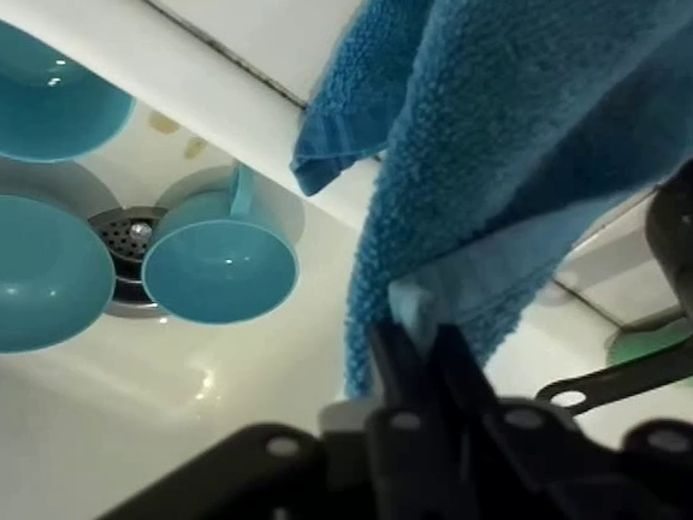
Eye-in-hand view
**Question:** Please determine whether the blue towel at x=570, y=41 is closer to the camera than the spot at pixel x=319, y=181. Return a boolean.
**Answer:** true

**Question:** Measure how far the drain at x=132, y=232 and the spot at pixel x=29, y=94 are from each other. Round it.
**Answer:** approximately 13 cm

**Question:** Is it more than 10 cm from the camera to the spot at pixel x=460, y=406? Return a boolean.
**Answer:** true

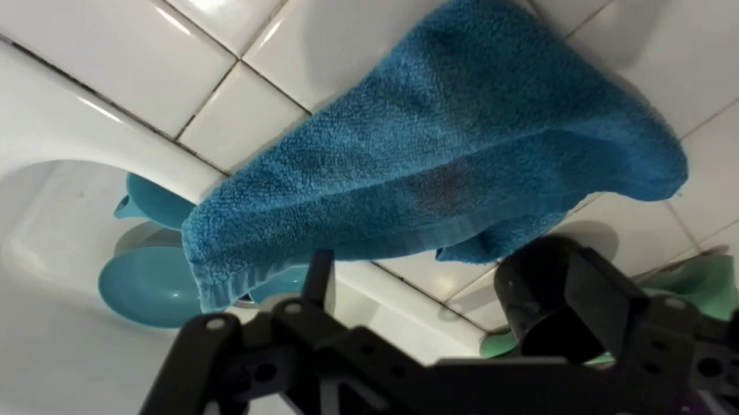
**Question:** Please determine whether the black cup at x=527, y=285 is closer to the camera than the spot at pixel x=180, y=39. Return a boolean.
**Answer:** false

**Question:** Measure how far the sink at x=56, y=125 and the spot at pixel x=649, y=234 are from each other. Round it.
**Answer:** approximately 38 cm

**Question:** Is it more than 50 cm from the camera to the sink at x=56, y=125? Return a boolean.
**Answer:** false

